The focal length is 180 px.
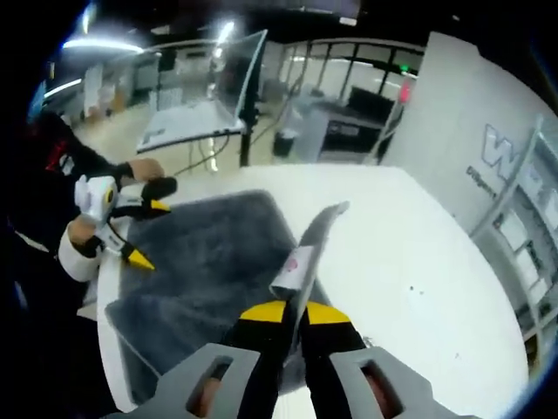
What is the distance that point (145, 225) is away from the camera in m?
0.29

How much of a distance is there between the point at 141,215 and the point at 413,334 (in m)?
0.57

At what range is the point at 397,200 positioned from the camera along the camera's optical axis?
57.1 cm

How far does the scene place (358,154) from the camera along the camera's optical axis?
2.36 m

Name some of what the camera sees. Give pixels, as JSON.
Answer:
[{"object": "label", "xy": [295, 264]}]

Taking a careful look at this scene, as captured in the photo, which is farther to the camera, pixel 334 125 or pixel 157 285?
pixel 334 125

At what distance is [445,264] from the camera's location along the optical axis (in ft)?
1.27

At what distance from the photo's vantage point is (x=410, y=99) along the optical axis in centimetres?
176.1

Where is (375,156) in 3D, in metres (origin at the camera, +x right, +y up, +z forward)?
(1.236, 0.887, 2.421)

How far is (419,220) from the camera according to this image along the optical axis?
0.51 m

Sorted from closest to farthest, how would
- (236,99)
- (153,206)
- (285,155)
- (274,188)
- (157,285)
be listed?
(157,285), (153,206), (236,99), (274,188), (285,155)

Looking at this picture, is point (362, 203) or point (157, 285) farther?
point (362, 203)

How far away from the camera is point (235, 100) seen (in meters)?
0.35

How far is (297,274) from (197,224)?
281mm

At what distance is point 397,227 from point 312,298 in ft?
1.11

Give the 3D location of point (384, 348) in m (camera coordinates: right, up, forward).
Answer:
(0.152, -0.213, 0.214)

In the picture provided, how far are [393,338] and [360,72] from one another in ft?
13.60

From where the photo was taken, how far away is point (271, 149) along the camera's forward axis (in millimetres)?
2374
